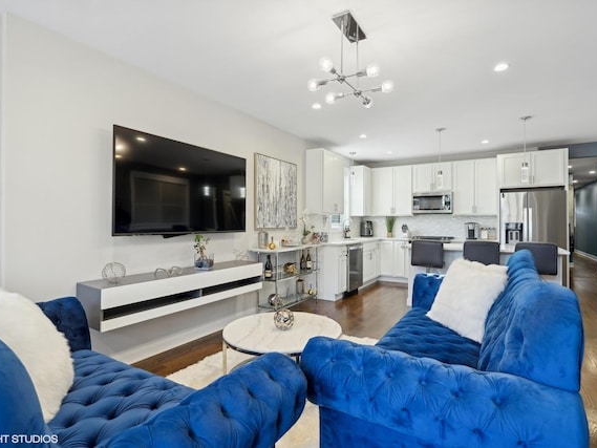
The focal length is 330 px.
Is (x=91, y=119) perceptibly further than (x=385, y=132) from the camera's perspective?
No

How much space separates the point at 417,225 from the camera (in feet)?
22.6

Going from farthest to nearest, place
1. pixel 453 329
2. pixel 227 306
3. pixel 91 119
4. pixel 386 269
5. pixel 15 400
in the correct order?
pixel 386 269 → pixel 227 306 → pixel 91 119 → pixel 453 329 → pixel 15 400

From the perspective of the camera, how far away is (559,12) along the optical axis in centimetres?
212

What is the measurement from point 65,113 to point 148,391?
2178mm

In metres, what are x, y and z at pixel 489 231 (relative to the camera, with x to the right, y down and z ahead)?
(3.65, 0.14, 6.18)

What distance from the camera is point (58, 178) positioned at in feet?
8.22

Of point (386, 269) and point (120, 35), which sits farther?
point (386, 269)

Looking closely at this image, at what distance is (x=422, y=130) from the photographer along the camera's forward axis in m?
4.85

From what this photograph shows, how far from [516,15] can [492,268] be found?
5.66ft

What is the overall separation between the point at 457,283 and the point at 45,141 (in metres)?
3.13

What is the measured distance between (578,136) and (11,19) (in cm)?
690

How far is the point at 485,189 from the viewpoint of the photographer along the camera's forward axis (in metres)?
5.93

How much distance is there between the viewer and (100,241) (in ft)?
9.02

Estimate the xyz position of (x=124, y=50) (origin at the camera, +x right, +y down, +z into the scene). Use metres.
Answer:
(-1.41, -1.41, 2.72)

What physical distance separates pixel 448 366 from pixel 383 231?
6306mm

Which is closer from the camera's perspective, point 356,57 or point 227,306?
point 356,57

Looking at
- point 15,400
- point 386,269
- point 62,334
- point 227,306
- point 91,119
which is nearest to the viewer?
point 15,400

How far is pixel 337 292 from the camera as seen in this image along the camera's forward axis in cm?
515

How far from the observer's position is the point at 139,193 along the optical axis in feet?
9.34

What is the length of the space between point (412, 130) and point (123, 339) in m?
4.47

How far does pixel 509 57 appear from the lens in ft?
8.87

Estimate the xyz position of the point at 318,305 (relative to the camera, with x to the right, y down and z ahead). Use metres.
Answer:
(0.30, 1.22, 4.88)
